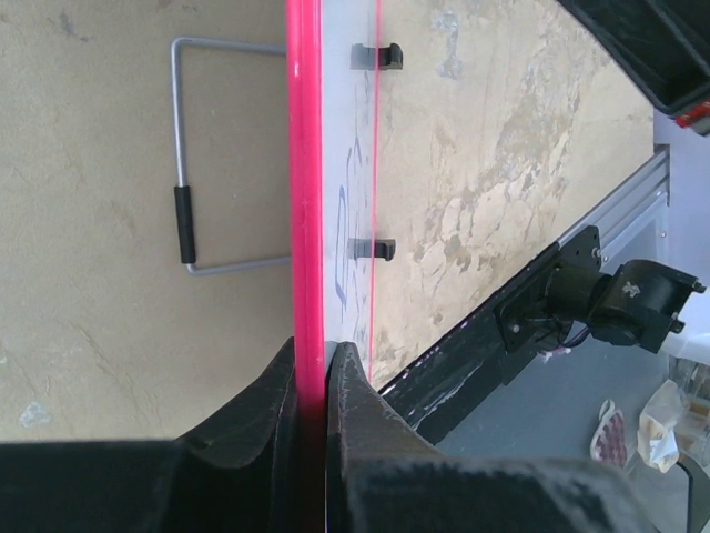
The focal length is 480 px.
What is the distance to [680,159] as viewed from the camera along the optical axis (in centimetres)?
68.3

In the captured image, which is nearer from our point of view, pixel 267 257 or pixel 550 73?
pixel 267 257

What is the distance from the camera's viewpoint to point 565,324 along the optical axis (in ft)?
1.996

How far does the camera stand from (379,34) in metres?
0.369

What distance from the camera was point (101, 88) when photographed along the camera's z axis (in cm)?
27.4

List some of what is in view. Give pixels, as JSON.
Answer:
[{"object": "wire stand", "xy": [190, 211]}]

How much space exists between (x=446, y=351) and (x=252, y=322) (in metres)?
0.232

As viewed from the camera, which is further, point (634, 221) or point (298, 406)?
point (634, 221)

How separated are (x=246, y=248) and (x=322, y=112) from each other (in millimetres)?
276

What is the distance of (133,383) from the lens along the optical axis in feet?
1.069

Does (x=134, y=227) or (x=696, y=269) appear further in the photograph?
(x=696, y=269)

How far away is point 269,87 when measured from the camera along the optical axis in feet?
1.093

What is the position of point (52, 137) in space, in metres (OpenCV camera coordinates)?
(-0.172, -0.073, 0.266)

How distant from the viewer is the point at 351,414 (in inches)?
3.43

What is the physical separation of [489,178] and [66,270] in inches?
15.26

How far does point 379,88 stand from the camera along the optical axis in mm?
386

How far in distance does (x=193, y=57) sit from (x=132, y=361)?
0.673ft

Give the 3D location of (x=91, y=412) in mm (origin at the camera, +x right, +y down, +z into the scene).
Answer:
(-177, 98, 314)
